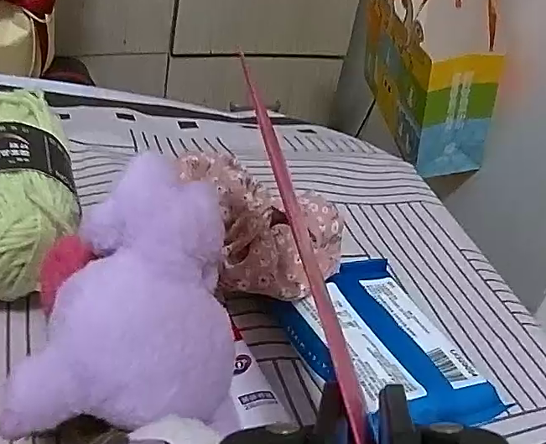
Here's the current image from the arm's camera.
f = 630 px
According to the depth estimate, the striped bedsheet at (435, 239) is 0.416m from the camera.
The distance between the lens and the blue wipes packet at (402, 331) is 0.294m.
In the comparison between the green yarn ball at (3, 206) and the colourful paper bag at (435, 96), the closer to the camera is the green yarn ball.
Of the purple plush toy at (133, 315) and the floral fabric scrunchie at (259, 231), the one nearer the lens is the purple plush toy.
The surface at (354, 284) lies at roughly 0.332m from the camera.
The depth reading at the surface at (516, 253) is 0.771m.
